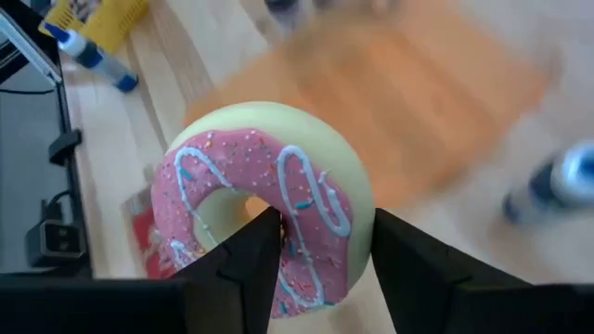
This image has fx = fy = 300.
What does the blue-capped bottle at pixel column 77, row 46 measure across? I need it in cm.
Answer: I'd say 3.1 centimetres.
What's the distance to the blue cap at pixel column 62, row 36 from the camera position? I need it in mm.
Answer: That's 360 millimetres.
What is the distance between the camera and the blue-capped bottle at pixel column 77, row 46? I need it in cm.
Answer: About 36.6 centimetres.
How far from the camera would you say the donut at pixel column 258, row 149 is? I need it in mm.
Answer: The depth is 91 millimetres.
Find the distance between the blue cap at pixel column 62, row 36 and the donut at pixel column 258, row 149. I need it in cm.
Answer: ~41.2 centimetres
